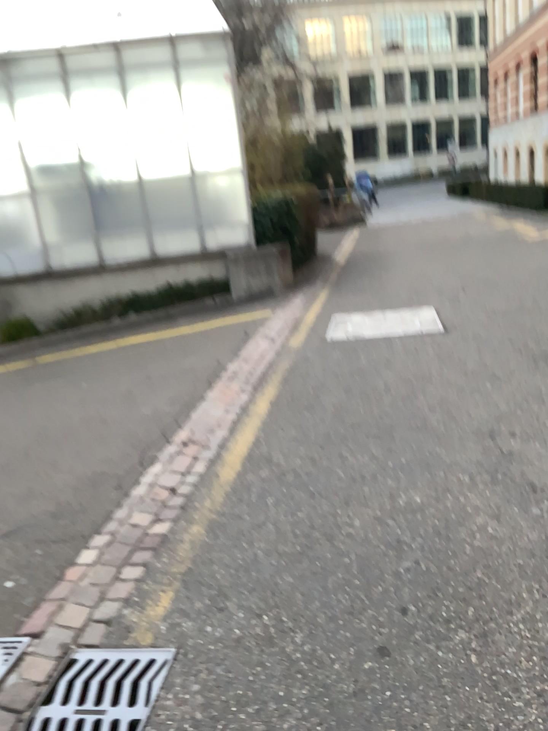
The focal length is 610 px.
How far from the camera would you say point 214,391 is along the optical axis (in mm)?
4617

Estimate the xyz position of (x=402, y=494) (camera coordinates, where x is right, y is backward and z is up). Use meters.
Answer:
(0.59, -2.80, -0.62)

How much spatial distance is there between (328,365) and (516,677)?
3259 millimetres

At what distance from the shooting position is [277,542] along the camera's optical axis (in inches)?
100

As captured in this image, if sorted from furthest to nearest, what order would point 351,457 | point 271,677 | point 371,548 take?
1. point 351,457
2. point 371,548
3. point 271,677

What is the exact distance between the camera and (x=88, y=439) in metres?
4.00

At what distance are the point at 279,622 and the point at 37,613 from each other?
90 cm

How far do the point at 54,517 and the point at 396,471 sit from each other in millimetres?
1703

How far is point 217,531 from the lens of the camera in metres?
2.69

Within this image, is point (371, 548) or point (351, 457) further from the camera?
point (351, 457)

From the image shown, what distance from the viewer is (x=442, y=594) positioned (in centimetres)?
210

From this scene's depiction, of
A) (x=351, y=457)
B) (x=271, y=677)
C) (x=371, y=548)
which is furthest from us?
(x=351, y=457)

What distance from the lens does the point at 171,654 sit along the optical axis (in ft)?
6.56

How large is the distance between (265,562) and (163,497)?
844 mm

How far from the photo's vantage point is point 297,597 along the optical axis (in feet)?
7.16

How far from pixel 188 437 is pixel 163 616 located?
5.54ft

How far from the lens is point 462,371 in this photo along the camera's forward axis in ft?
14.3

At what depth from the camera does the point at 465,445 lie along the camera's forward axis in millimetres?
3188

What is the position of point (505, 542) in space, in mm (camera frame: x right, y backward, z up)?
(882, -2322, -702)

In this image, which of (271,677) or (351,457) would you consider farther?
(351,457)

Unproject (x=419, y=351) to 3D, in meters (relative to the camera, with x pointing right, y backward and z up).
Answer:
(1.18, -4.91, 0.05)

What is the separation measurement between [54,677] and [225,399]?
257cm
